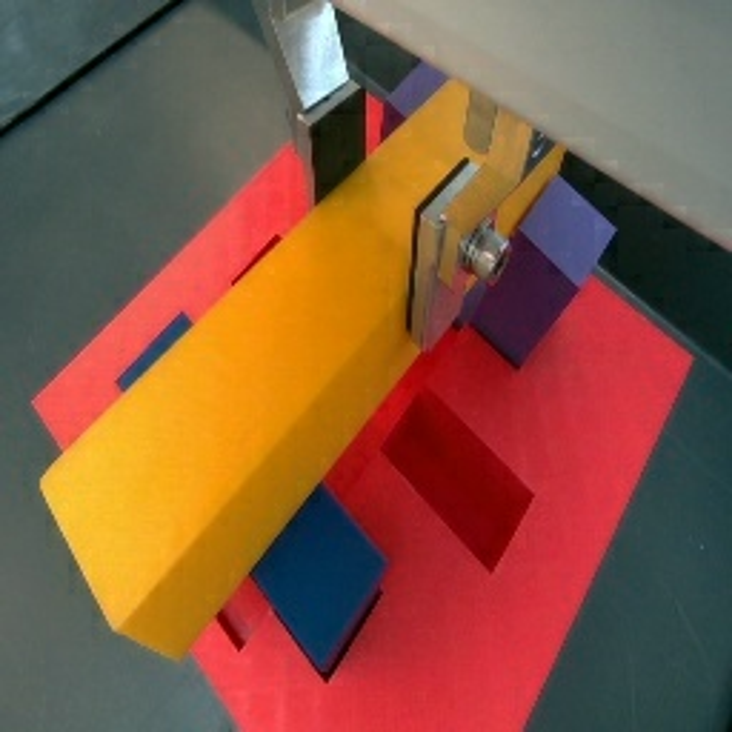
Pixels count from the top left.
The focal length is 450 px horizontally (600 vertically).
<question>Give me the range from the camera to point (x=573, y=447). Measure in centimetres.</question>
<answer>20.4 cm</answer>
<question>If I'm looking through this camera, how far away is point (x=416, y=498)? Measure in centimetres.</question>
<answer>19.6 cm</answer>
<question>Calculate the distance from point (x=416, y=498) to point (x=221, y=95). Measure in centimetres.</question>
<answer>29.9 cm</answer>
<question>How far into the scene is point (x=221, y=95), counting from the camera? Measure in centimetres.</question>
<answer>36.1 cm</answer>
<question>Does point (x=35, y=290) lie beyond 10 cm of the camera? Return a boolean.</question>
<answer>true</answer>
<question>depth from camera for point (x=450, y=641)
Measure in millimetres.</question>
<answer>176 mm</answer>
